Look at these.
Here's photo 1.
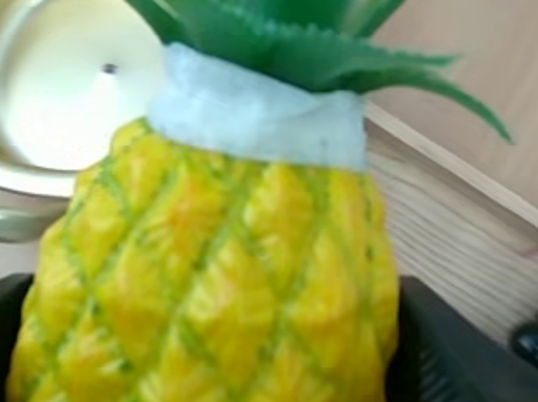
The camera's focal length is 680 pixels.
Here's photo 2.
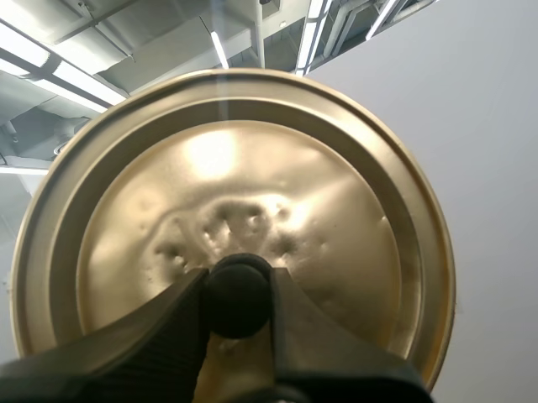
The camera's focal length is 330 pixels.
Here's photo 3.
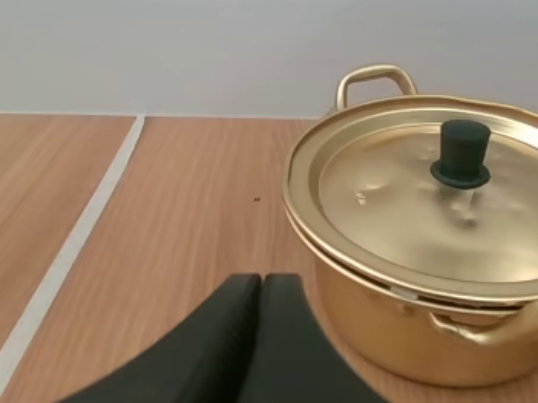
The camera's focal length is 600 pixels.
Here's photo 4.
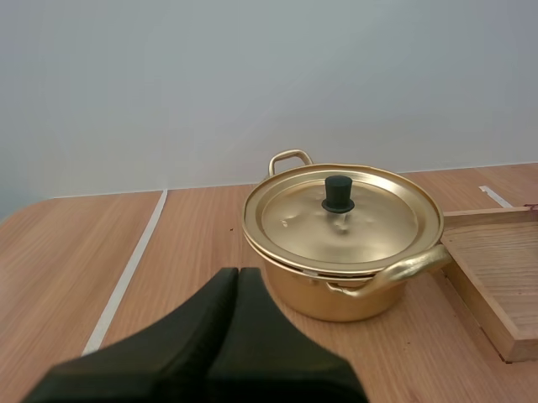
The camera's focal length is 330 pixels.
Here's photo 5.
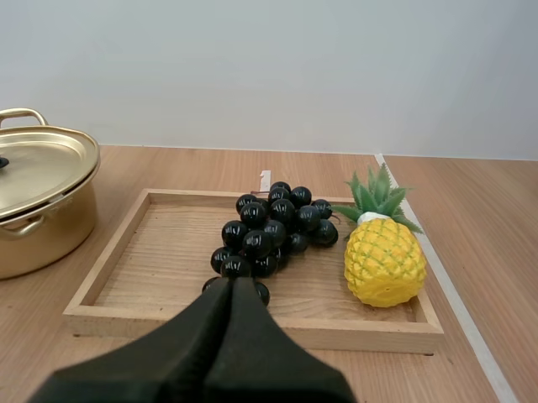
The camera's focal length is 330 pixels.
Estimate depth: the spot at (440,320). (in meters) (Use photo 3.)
0.228 metres or so.
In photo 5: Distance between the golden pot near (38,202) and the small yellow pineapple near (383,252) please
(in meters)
~0.255 metres
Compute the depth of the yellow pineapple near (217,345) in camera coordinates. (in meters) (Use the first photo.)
Approximately 0.086 metres.
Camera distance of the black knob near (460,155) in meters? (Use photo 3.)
The black knob near (460,155) sits about 0.262 metres away.
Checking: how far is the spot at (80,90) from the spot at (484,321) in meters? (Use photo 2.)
My estimate is 2.292 metres.
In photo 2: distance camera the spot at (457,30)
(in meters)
That's 0.475 metres.
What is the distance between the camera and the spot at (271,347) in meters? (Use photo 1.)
0.087 metres from the camera.
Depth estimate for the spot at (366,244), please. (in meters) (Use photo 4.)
Estimated at 0.243 metres.
